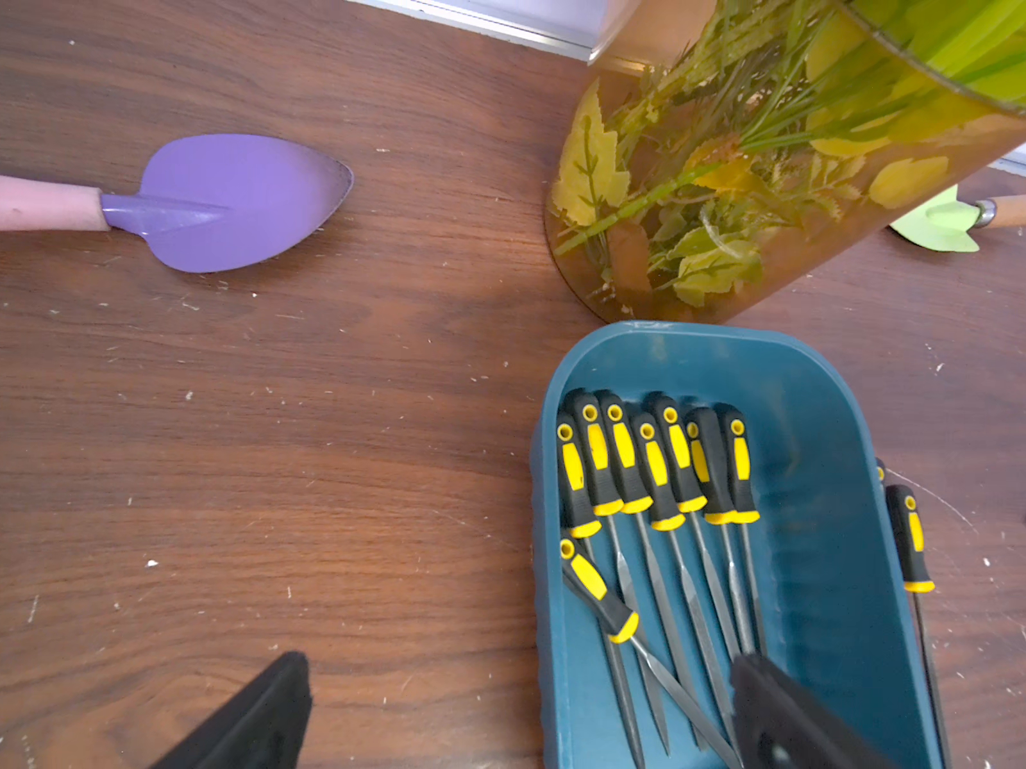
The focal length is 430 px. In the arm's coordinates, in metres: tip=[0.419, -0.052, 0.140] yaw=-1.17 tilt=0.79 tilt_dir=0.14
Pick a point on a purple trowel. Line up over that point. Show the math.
Purple trowel: pixel (243, 198)
Where the gripper would land: (447, 601)
Offset right in the picture ≈ -0.115 m
Offset up in the picture ≈ 0.187 m
Picture right, in the arm's axes = (cos(yaw), sin(yaw)) = (cos(-1.17), sin(-1.17)) = (0.390, -0.921)
Picture up, in the arm's axes = (-sin(yaw), cos(yaw)) = (0.921, 0.390)
Move = offset right * picture right + offset up * picture up = -0.115 * (0.390, -0.921) + 0.187 * (0.921, 0.390) = (0.127, 0.179) m
Goal = tip + move = (0.419, -0.052) + (0.127, 0.179) = (0.546, 0.127) m
Distance to move = sqrt(0.127^2 + 0.179^2) = 0.219 m
Lined up before moving (within 0.02 m)? 0.219 >= 0.02, so no
